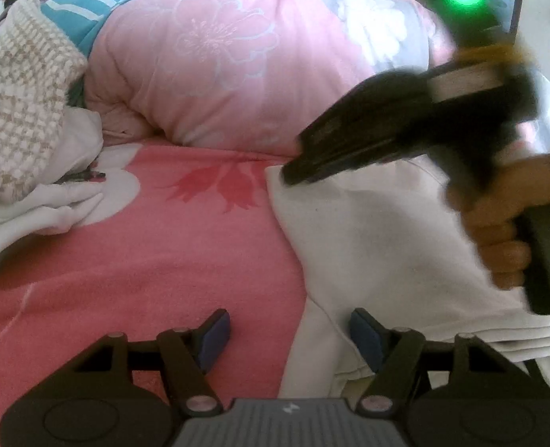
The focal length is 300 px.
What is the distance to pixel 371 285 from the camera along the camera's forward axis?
163 mm

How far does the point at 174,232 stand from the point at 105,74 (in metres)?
0.218

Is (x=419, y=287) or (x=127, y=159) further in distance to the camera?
(x=127, y=159)

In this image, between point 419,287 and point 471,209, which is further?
point 419,287

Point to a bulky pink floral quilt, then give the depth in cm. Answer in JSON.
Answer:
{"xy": [247, 68], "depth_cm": 26.9}

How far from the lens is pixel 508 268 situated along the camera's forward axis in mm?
118

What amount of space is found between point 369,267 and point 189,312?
0.355ft

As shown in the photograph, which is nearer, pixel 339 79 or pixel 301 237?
pixel 301 237

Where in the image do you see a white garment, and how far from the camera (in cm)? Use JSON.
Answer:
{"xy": [386, 235], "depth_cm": 19.1}

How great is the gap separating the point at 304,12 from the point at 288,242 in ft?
0.896

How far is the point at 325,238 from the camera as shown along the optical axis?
0.650 feet

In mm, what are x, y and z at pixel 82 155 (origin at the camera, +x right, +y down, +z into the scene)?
(-194, -72, 249)

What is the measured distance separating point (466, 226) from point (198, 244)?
6.79 inches

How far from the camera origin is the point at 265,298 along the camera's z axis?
169 mm

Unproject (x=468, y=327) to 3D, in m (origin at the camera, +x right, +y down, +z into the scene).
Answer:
(0.103, 0.053, 0.127)

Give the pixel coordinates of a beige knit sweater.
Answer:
[17,107]

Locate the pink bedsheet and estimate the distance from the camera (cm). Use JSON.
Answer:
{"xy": [148, 254], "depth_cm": 18.8}

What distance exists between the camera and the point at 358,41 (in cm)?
30.7

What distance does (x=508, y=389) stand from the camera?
4.9 centimetres

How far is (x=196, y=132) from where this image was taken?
0.310 m

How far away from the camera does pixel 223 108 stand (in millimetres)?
287
